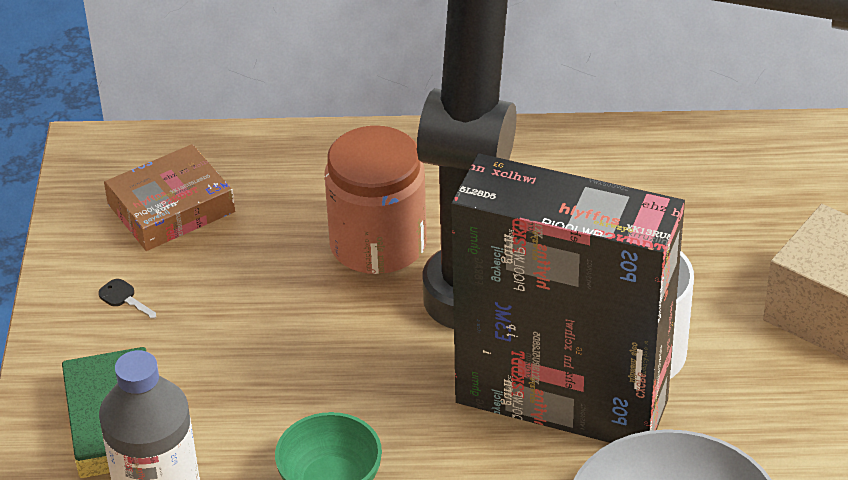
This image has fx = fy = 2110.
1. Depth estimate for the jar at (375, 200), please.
1.72 metres
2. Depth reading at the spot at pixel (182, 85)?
2.26 metres
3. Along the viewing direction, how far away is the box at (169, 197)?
1.82 metres
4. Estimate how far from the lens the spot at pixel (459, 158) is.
1.61 metres
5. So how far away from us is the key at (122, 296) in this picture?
1.77 metres
